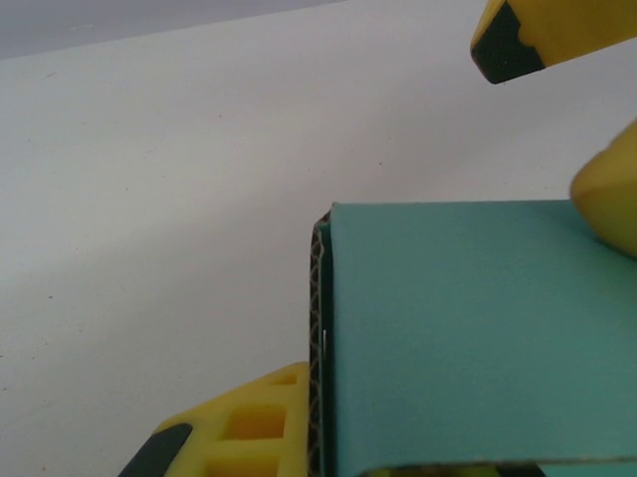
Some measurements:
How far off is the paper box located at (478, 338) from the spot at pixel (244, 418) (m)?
0.045 m
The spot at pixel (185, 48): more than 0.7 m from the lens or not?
no
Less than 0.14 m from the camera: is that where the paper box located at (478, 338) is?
yes
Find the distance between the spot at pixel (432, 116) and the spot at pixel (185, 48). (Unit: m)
0.222 m
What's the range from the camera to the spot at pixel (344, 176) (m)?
0.233 m
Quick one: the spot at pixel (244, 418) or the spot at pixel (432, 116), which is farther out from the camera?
the spot at pixel (432, 116)
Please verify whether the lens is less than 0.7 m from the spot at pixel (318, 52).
yes
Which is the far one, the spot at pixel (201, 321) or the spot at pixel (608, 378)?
the spot at pixel (201, 321)
